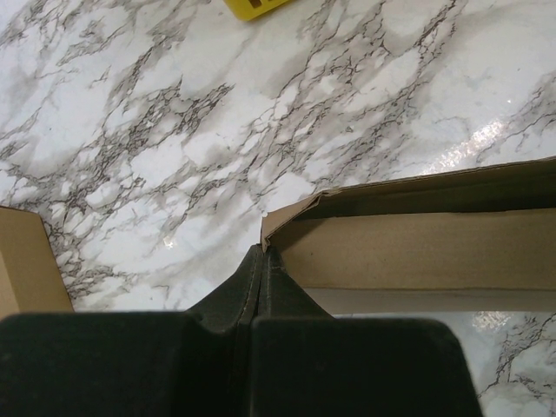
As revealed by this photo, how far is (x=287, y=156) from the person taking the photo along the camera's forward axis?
0.961ft

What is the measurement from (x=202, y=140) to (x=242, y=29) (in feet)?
0.374

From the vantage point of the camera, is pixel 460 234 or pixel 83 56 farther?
pixel 83 56

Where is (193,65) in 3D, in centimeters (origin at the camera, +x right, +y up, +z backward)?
(-8.5, 14.4, -33.2)

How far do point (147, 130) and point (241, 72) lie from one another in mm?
108

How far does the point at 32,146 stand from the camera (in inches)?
14.54

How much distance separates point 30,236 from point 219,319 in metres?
0.338

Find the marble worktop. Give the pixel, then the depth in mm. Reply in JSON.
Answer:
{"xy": [218, 114], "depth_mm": 317}

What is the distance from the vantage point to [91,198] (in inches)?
13.31

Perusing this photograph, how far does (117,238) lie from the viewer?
0.323 meters

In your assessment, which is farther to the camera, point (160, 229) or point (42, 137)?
point (42, 137)

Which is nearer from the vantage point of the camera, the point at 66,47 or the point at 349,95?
the point at 349,95

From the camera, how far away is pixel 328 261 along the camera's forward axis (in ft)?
0.463

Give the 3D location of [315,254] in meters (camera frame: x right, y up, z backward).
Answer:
(0.015, -0.018, -0.143)

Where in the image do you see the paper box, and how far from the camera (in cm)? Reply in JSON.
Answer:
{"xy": [417, 252], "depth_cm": 13.3}

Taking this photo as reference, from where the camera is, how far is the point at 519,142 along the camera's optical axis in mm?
249

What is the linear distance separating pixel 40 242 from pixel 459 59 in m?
0.413

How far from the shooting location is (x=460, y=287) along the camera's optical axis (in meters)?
0.126

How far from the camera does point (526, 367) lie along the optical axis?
22.7cm
